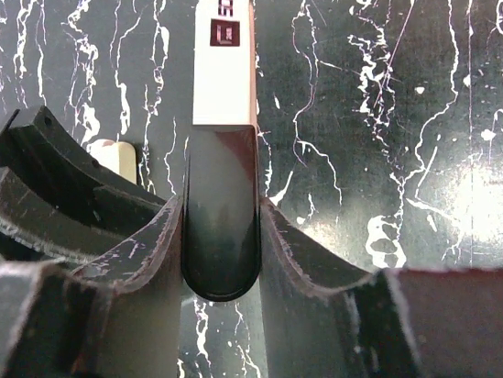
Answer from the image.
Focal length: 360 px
distance camera to the dark label (m): 0.158
the dark label physical width (m): 0.013
